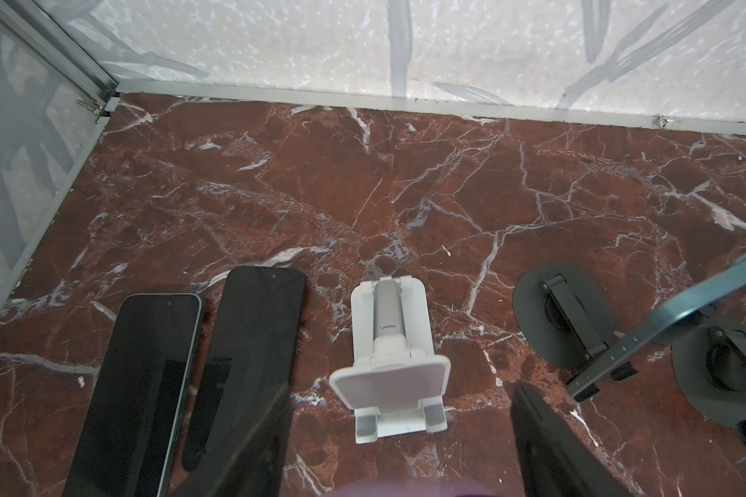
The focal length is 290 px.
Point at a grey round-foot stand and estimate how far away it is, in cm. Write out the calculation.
Location: (560, 309)
Edges: (524, 337), (601, 290)
Apparent size = sqrt((601 - 524)^2 + (337 - 290)^2) = 90 px
Actual size: about 8.4 cm
Distance from the camera = focal length * actual size / apparent size = 290 * 8.4 / 90 = 27.1 cm
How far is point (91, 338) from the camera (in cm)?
25.3
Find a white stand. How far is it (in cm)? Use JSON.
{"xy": [393, 387], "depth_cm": 16.9}
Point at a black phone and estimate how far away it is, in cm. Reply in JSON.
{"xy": [120, 465], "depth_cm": 21.4}
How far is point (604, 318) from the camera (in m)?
0.255
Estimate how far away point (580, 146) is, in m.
0.322
